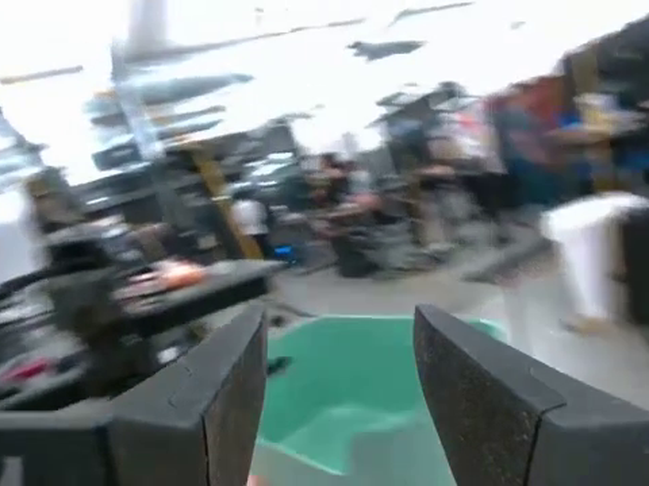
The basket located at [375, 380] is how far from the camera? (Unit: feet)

1.7 ft.

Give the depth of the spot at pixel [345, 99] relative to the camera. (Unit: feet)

14.9 ft.

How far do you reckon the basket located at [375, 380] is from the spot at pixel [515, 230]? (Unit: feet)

12.7 ft.

